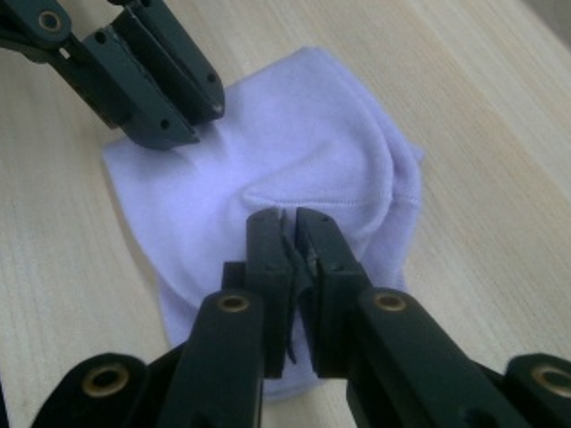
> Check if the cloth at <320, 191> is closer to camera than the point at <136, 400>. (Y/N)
N
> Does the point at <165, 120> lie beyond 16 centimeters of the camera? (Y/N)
N
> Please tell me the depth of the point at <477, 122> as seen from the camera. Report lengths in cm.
That's 15.0 centimeters.
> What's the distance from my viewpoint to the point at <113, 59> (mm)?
Somewhere near 95 millimeters.
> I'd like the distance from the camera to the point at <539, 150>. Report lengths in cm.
14.7 centimeters.
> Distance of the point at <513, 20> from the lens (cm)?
Looks like 16.7 centimeters.
